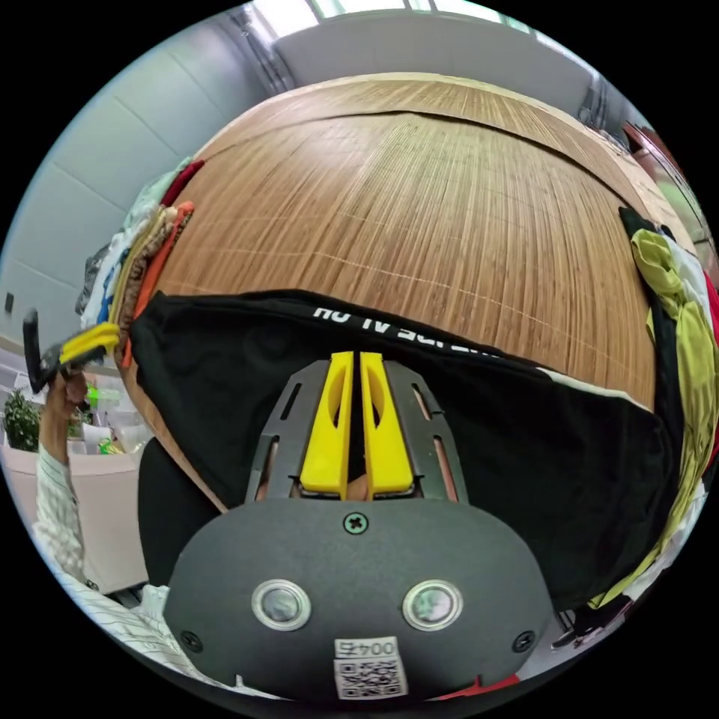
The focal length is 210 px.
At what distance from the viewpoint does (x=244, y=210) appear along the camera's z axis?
10.44 inches

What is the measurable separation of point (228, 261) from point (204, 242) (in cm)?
12.3

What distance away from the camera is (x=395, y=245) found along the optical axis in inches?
7.74

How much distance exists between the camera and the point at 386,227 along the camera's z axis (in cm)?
20.2

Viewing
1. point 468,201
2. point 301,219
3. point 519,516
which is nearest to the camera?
point 519,516

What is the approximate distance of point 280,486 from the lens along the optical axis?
0.189ft

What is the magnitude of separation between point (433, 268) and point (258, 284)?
0.201 meters

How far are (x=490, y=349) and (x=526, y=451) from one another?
0.308 feet

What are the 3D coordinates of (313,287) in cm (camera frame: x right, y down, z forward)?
(-5.1, -8.2, 20.7)

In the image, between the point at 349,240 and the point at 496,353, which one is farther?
the point at 349,240

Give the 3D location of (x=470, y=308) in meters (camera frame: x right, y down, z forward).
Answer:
(0.099, -0.051, 0.172)

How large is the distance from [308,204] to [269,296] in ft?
0.498

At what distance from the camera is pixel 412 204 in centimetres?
20.2

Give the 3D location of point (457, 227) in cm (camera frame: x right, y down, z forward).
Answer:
(10.4, -15.1, 18.6)

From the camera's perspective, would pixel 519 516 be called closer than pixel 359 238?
Yes

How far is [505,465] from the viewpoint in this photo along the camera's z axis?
138 millimetres

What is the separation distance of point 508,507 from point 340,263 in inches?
11.17

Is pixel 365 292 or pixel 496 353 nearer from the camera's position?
pixel 496 353

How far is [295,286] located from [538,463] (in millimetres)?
293

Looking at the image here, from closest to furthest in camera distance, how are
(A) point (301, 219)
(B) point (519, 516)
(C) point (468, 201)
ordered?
(B) point (519, 516), (C) point (468, 201), (A) point (301, 219)

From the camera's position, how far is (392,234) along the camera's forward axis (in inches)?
7.85

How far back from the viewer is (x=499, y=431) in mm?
150

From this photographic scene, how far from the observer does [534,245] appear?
165mm
